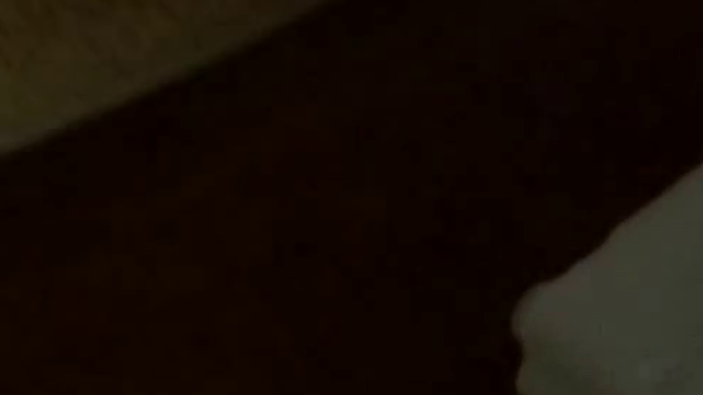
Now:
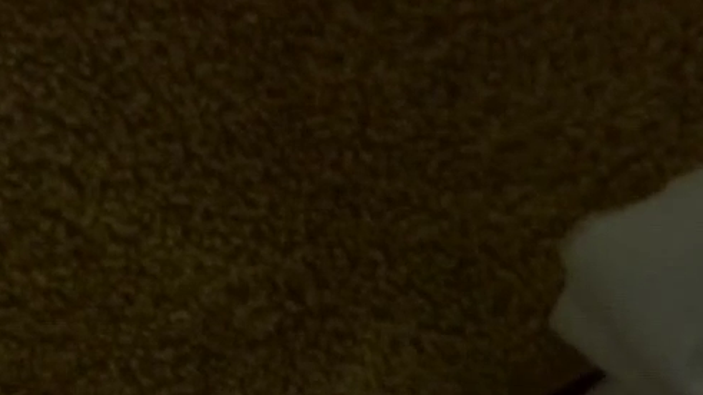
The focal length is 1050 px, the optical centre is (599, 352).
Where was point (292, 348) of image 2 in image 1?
out of view
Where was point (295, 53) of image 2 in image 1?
out of view
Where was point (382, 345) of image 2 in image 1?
out of view
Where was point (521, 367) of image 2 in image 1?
out of view
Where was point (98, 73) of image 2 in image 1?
out of view
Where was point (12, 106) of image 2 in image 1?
out of view
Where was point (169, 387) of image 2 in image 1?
out of view
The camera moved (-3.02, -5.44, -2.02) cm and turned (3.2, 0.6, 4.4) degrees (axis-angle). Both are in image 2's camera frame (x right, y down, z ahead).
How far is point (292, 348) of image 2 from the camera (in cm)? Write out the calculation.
Match in image 1: out of view, so can't triangulate
Depth ≈ 17.5 cm
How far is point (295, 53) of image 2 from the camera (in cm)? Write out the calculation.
Match in image 1: out of view, so can't triangulate
Depth ≈ 16.6 cm
